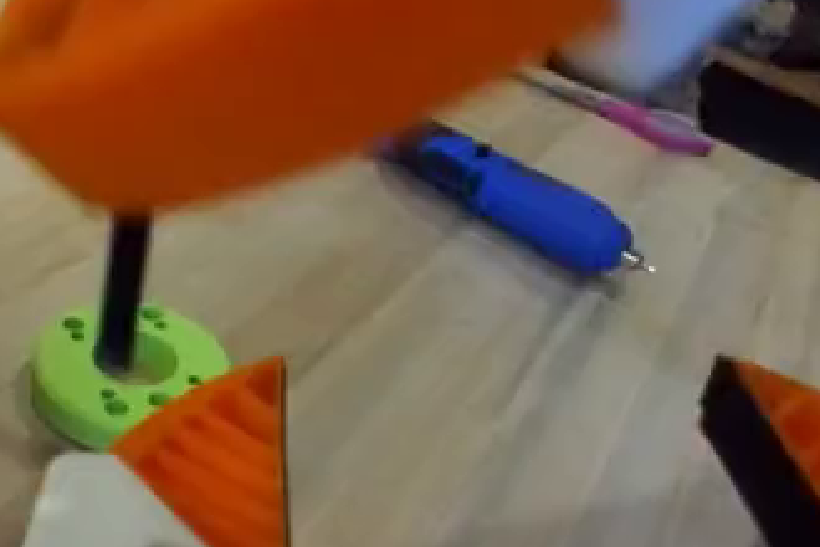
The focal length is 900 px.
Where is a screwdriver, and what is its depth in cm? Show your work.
Position in the image: (533, 207)
Opposite edges: (505, 230), (538, 172)
Size in pixels = sqrt((538 - 505)^2 + (230 - 172)^2) = 67 px
Real size ≈ 4.4 cm
Distance from the camera = focal length * real size / size in pixels = 900 * 4.4 / 67 = 59.1 cm
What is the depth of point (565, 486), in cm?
43.0
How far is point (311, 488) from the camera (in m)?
0.391
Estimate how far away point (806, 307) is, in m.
0.636
